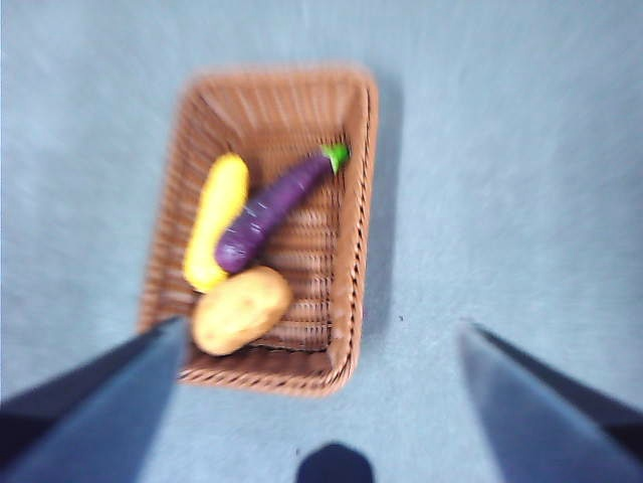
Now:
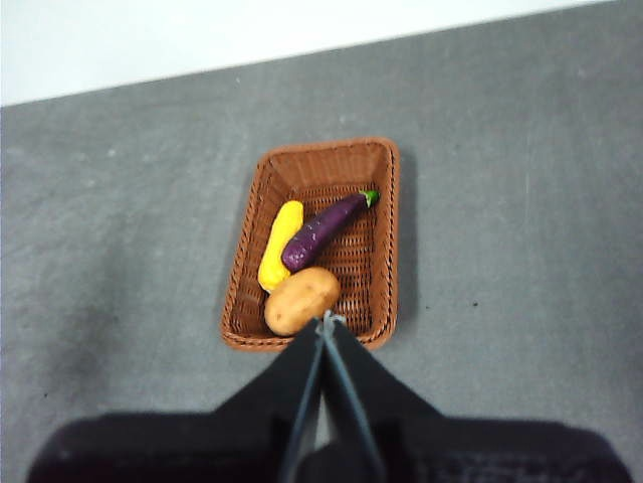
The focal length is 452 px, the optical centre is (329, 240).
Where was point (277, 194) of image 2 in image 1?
[213, 142]
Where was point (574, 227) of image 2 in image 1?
[601, 220]
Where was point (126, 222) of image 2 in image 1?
[20, 163]
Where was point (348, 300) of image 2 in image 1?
[302, 303]
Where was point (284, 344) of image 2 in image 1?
[213, 381]
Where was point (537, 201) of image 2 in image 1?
[558, 176]
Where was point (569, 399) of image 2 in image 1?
hidden
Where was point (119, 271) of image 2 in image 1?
[15, 233]
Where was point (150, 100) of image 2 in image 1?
out of view
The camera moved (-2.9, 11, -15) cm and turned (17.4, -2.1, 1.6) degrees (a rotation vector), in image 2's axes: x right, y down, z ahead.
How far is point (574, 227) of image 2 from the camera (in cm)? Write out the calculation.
In image 1: (601, 220)
Lens distortion: small
With the camera's turn undone = (601, 220) rotated by (-17.4, 2.1, -1.6) degrees = (634, 353)
Disparity in y = 353 - 227 = 126 px
Pixels from centre = 353 - 240 = 113 px
Depth = (focal length × move down - pixels from centre × move ahead) / disparity = (452 × 11 - 113 × (-15)) / 126 = (4972 - (-1695)) / 126 = 6667 / 126 = 52.9 cm
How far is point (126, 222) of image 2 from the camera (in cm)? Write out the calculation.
In image 1: (20, 163)
Lens distortion: small
With the camera's turn undone = (20, 163) rotated by (-17.4, 2.1, -1.6) degrees = (44, 310)
Disparity in y = 310 - 222 = 88 px
Pixels from centre = 310 - 240 = 70 px
Depth = (focal length × move down - pixels from centre × move ahead) / disparity = (452 × 11 - 70 × (-15)) / 88 = (4972 - (-1050)) / 88 = 6022 / 88 = 68.4 cm
